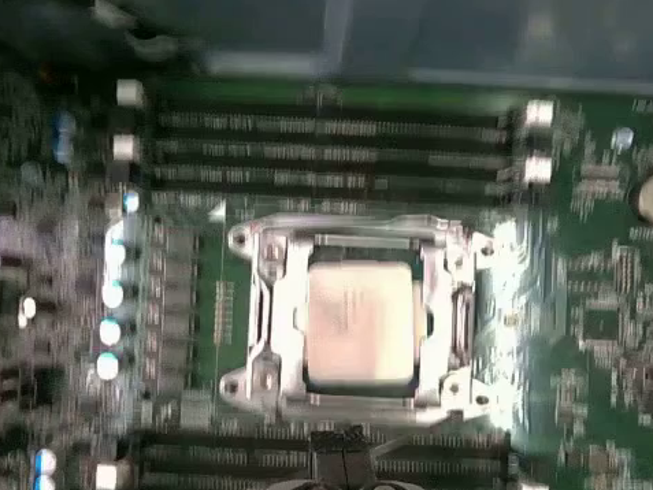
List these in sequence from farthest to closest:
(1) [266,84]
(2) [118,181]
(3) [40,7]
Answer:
1. (1) [266,84]
2. (2) [118,181]
3. (3) [40,7]

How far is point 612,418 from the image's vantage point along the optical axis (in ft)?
0.686

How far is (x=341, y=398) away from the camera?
201mm

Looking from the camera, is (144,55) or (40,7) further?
(144,55)

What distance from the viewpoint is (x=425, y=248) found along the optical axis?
0.203 metres

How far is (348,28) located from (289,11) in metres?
0.020

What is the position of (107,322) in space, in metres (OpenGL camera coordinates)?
(-0.079, -0.028, -0.194)

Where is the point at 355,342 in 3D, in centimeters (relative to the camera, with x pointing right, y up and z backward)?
(1.0, -3.5, -19.7)

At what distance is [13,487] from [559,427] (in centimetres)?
20.6

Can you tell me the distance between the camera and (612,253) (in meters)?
0.212

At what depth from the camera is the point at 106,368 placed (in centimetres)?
19.3

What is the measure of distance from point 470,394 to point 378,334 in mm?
42

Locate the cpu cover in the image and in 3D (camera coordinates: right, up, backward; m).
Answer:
(342, 233), at (0.006, 0.004, -0.204)

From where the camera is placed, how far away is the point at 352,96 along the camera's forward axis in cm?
20.9

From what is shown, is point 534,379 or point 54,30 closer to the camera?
point 54,30

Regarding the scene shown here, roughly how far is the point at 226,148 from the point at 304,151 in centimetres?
3.0

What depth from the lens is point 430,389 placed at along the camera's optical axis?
0.199 meters

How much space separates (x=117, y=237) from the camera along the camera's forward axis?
20.3 cm
